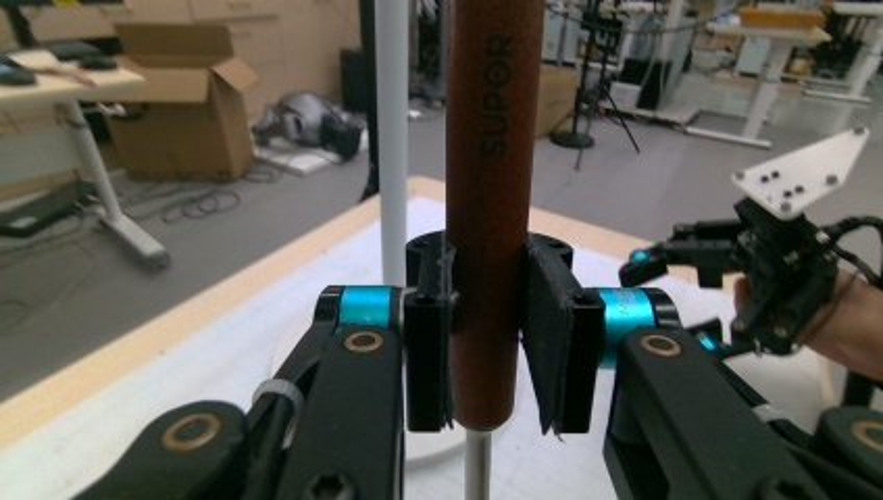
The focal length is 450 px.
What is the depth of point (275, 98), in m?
2.84
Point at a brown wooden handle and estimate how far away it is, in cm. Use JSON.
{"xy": [494, 26], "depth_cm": 7.7}
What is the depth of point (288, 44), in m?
2.83
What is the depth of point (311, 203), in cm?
201.8
